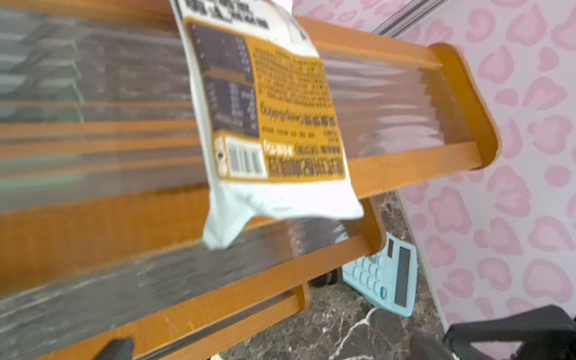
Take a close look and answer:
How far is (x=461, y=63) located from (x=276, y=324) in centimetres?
35.1

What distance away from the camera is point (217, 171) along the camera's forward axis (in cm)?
11.3

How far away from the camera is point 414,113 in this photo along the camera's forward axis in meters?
0.280

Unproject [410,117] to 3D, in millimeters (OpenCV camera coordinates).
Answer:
(85, -43, 274)

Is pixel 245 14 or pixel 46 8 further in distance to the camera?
pixel 245 14

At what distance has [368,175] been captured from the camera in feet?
0.692

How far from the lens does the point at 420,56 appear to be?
0.313 metres

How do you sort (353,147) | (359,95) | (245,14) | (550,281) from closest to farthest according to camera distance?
(245,14) < (353,147) < (359,95) < (550,281)

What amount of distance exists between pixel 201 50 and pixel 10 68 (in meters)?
0.057

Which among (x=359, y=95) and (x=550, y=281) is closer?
(x=359, y=95)

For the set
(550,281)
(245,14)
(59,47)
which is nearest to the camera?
(59,47)

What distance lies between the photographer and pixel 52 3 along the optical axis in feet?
0.407

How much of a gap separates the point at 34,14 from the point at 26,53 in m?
0.016

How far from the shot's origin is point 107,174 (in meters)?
0.119

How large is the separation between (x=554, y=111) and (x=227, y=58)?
0.717 m

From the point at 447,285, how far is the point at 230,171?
0.810m

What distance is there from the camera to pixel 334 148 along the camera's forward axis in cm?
17.0

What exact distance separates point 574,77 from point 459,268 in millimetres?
380

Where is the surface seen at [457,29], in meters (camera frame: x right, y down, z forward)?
(0.330, -0.280, 0.751)

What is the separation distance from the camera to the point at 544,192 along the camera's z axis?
69.0cm

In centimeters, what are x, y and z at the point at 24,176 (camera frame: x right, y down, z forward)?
(-7.3, -0.1, 10.4)

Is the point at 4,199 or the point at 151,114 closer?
the point at 4,199

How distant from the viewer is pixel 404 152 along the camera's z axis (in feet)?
0.793
